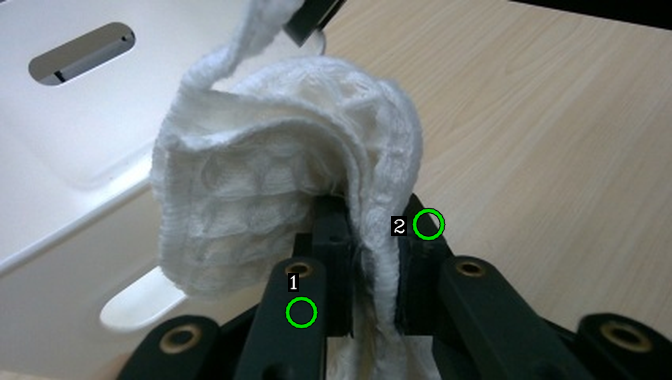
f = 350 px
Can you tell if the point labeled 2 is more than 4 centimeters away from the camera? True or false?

true

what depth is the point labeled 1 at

5.9 centimeters

